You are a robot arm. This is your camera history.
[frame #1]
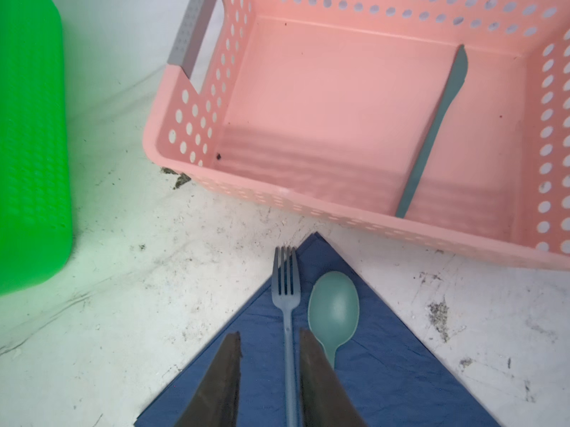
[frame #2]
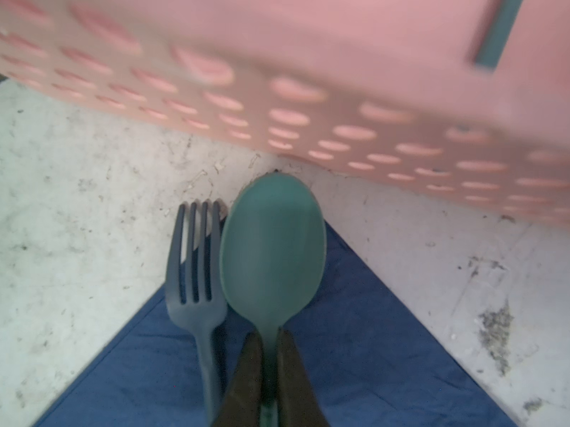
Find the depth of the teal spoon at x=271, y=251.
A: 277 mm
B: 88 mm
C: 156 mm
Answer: B
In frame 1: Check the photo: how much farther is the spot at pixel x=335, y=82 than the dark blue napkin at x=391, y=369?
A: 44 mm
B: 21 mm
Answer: A
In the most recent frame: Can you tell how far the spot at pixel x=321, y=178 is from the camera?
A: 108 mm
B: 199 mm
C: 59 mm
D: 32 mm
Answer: A
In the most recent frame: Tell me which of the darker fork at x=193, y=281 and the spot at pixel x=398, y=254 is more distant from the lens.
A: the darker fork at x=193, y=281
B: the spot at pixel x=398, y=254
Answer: B
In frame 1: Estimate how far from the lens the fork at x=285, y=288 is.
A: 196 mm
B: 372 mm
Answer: A
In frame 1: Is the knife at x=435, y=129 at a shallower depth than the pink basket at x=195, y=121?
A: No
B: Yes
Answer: A
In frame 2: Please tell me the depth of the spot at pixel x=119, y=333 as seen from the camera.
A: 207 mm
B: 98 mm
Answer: B
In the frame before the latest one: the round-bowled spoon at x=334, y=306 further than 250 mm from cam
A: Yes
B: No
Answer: B
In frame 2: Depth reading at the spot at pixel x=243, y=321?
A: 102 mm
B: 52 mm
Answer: A
